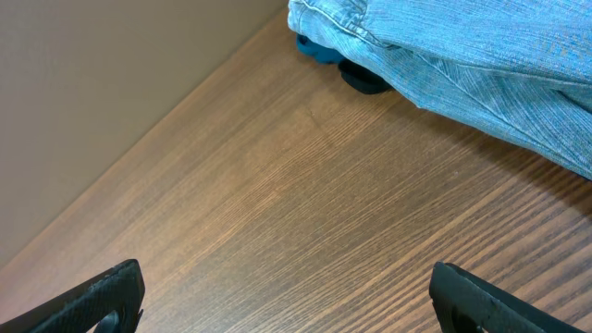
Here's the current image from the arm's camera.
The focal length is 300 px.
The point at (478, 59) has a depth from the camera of 0.178 m.
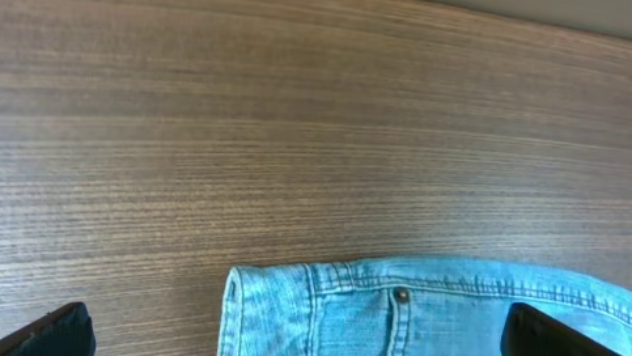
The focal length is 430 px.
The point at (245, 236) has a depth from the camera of 0.231 m.
